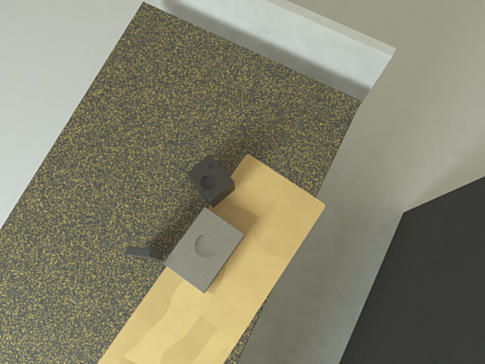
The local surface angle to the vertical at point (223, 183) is 89°.
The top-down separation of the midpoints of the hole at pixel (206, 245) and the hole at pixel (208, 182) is 12 centimeters.
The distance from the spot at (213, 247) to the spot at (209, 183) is 13 centimeters.
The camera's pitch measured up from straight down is 13°.
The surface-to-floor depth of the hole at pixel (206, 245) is 1 centimeter.
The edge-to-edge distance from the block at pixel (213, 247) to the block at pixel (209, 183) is 1 centimeter.
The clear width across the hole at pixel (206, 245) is 5 centimeters.
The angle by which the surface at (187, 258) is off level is 0°.
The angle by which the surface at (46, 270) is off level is 0°.
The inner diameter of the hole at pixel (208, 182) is 3 centimeters.
